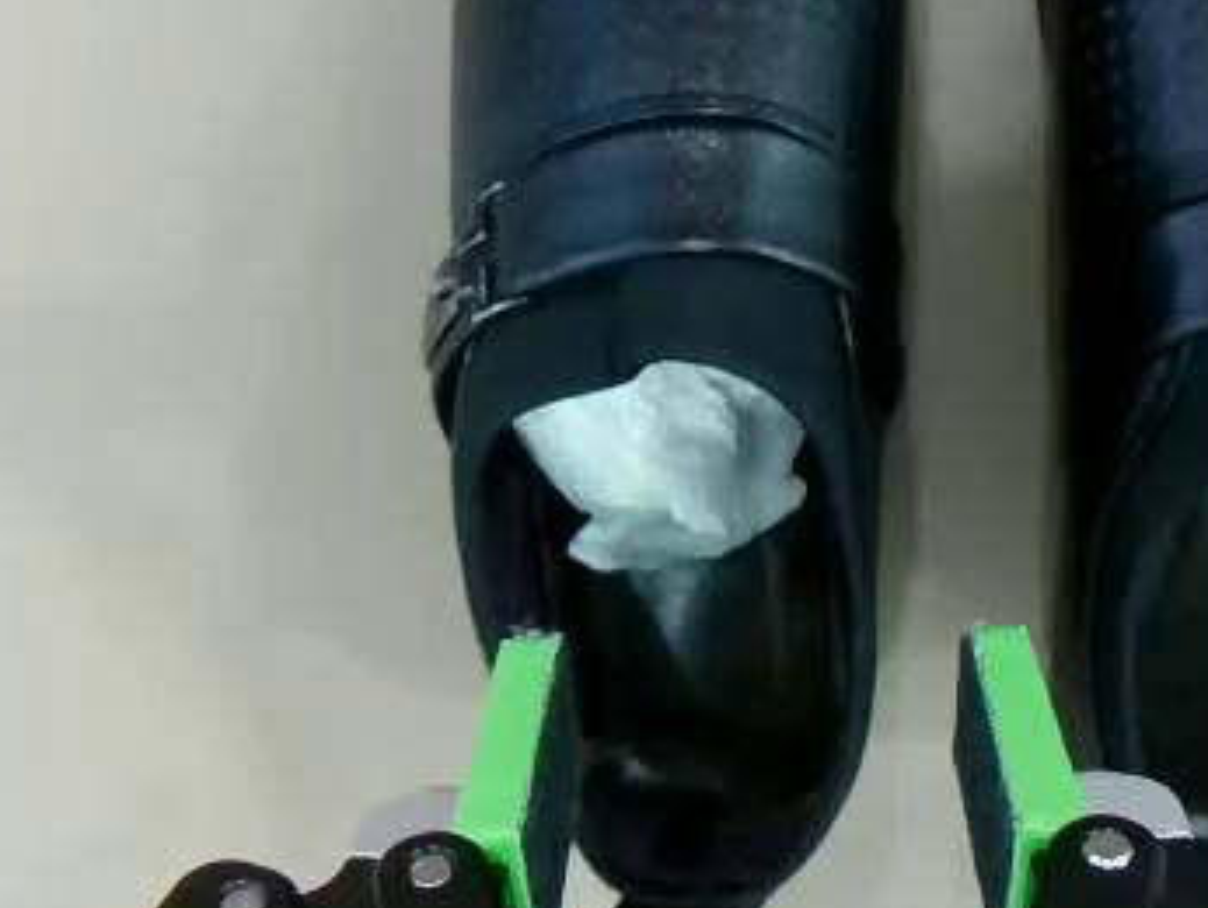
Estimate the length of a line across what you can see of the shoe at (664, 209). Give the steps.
Real size ≈ 7.2 cm
Endpoints: (456, 208), (892, 212)
Apparent size = √((892 - 456)² + (212 - 208)²) = 436 px
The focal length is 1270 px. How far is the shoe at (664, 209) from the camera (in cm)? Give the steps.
Distance from the camera = focal length × real size / apparent size = 1270 × 7.2 / 436 = 21.0 cm
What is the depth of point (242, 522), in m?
0.294
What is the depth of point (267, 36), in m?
0.264
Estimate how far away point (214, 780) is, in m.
0.315
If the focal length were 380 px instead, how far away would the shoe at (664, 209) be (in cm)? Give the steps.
Distance from the camera = focal length × real size / apparent size = 380 × 7.2 / 436 = 6.3 cm
